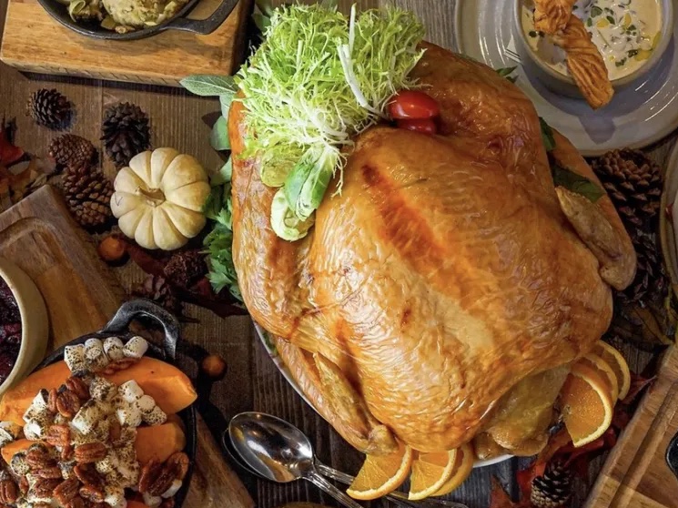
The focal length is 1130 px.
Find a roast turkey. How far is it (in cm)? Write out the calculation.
Location: (437, 274)
Edges: (298, 383), (579, 157)
Apparent span = √((579 - 298)² + (383 - 157)²) = 361 px
Real span ≈ 24.8 cm
Distance from the camera = focal length × real span / apparent span = 1130 × 24.8 / 361 = 77.6 cm
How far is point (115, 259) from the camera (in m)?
0.95
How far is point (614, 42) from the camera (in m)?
0.91
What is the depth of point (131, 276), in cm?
96.2
